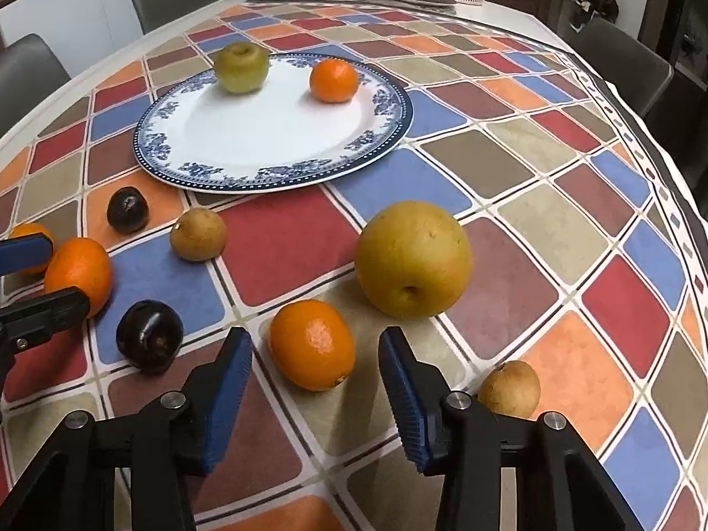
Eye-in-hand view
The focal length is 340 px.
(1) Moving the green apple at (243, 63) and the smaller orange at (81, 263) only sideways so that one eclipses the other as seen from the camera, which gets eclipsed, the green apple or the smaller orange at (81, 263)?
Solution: The green apple.
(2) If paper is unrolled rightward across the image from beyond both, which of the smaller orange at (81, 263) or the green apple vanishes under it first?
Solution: The smaller orange.
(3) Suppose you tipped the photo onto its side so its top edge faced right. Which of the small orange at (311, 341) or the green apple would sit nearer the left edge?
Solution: The small orange.
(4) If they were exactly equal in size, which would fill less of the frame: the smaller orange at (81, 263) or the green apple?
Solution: The green apple.
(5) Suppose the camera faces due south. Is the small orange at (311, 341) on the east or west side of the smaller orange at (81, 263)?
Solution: West.
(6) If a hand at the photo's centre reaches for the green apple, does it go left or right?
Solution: Left.
